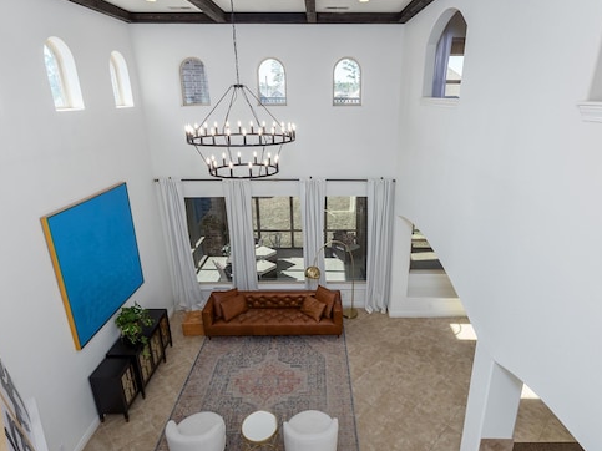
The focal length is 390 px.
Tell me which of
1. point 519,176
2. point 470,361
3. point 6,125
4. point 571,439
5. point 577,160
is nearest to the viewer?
point 577,160

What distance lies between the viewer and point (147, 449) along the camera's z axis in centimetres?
545

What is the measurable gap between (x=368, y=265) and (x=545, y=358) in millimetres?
5484

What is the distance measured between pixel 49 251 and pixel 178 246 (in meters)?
3.39

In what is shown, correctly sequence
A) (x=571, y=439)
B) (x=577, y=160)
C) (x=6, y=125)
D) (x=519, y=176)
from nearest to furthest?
(x=577, y=160)
(x=519, y=176)
(x=6, y=125)
(x=571, y=439)

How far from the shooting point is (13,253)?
4.41 metres

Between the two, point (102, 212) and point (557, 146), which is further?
point (102, 212)

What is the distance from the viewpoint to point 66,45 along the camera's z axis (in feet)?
17.7

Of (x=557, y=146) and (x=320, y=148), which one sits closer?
(x=557, y=146)

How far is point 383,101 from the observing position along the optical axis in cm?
729

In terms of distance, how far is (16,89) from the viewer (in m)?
4.50

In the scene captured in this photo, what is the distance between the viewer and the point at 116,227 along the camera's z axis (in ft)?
21.0

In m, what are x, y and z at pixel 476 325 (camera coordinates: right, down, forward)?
(1.85, 1.05, 3.96)

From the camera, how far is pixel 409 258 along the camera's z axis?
7.97 metres

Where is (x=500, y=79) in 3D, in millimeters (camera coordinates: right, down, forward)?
(1778, -1302, 3329)

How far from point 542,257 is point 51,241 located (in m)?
5.24

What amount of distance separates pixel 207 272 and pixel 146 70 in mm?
4208

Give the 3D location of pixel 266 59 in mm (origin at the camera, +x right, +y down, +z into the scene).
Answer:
(-619, -3046, 7178)

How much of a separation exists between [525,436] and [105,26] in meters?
8.68

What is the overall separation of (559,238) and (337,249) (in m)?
6.22

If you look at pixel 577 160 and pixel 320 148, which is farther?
pixel 320 148

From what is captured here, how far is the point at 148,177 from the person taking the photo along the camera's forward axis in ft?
25.5

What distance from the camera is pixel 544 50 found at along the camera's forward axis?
105 inches
